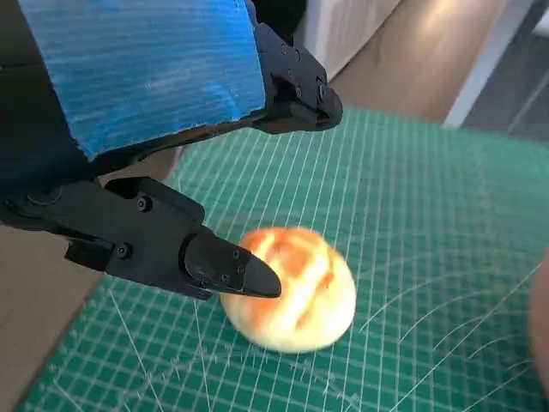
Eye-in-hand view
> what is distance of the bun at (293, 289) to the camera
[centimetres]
17.3
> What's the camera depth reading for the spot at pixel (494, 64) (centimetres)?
105.2
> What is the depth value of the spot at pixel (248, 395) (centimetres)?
18.0
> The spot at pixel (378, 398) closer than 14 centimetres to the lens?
No
